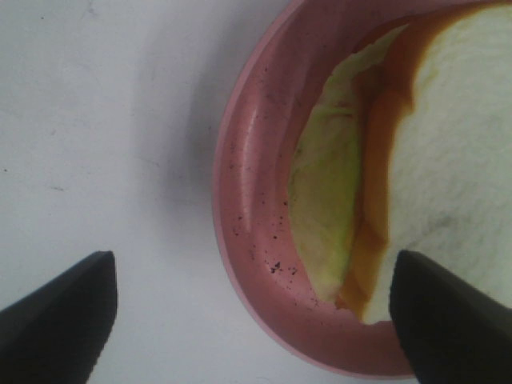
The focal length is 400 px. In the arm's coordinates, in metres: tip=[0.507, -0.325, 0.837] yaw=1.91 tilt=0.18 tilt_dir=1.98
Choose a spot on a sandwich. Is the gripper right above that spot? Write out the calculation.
Sandwich: at (456, 160)
Where the gripper would land: (226, 193)
Offset right in the picture ≈ 0.089 m
Offset up in the picture ≈ 0.022 m
Picture right, in the arm's axes = (cos(yaw), sin(yaw)) = (cos(1.91), sin(1.91)) = (-0.333, 0.943)
Picture up, in the arm's axes = (-sin(yaw), cos(yaw)) = (-0.943, -0.333)
Move = offset right × picture right + offset up × picture up = 0.089 × (-0.333, 0.943) + 0.022 × (-0.943, -0.333) = (-0.050, 0.077) m
Goal = tip + move = (0.507, -0.325) + (-0.050, 0.077) = (0.457, -0.248) m
Length of the move = √((-0.050)² + 0.077²) = 0.092 m
Lined up (within 0.02 m)? 0.092 ≥ 0.02, so no
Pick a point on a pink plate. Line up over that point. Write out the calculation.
Pink plate: at (244, 208)
Where the gripper would land: (226, 193)
Offset right in the picture ≈ 0.009 m
Offset up in the picture ≈ -0.013 m
Picture right, in the arm's axes = (cos(yaw), sin(yaw)) = (cos(1.91), sin(1.91)) = (-0.333, 0.943)
Picture up, in the arm's axes = (-sin(yaw), cos(yaw)) = (-0.943, -0.333)
Move = offset right × picture right + offset up × picture up = 0.009 × (-0.333, 0.943) + (-0.013) × (-0.943, -0.333) = (0.009, 0.013) m
Goal = tip + move = (0.507, -0.325) + (0.009, 0.013) = (0.516, -0.312) m
Length of the move = √(0.009² + 0.013²) = 0.016 m
Lined up before moving (within 0.02 m)? 0.016 < 0.02, so yes
